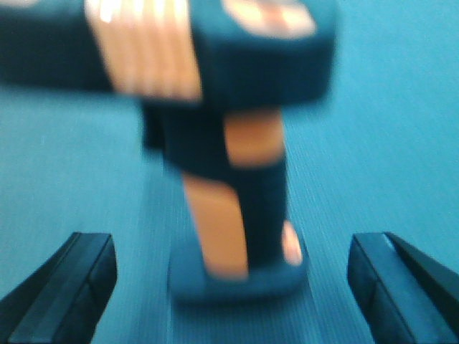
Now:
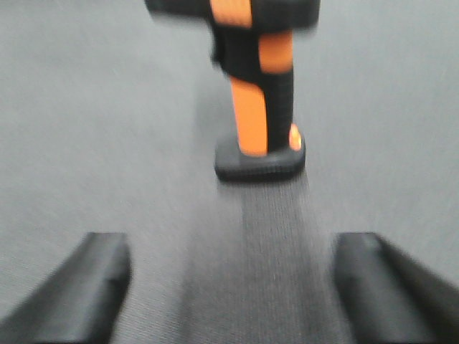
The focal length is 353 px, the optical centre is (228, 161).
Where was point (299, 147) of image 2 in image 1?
[298, 256]
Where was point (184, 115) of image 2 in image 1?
[121, 193]
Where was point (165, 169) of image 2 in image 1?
hidden
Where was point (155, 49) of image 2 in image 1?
hidden
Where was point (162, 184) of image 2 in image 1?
hidden
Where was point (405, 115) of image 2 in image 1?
[434, 182]
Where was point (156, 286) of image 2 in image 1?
out of view
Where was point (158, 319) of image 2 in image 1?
out of view
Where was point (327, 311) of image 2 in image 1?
out of view
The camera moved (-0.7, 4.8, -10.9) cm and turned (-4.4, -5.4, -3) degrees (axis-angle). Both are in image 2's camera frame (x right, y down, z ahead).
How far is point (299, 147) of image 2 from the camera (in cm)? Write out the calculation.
Match in image 1: (298, 256)
Lens distortion: small
Corrected for the turn = (298, 256) rotated by (4.4, 5.4, 3) degrees = (327, 234)
Shift in y = 234 - 147 = 87 px
Pixels from centre = 234 - 161 = 73 px
Depth = (focal length * move down - pixels from centre * move ahead) / shift = (353 * 4.8 - 73 * (-10.9)) / 87 = (1694.4 - (-795.7)) / 87 = 2490.1 / 87 = 28.6 cm
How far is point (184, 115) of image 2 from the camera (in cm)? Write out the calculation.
Match in image 1: (121, 193)
Lens distortion: small
Corrected for the turn = (121, 193) rotated by (4.4, 5.4, 3) degrees = (156, 161)
Shift in y = 161 - 115 = 46 px
Pixels from centre = 161 - 161 = 0 px
Depth = (focal length * move down - pixels from centre * move ahead) / shift = (353 * 4.8 - 0 * (-10.9)) / 46 = (1694.4 - 0) / 46 = 1694.4 / 46 = 36.8 cm
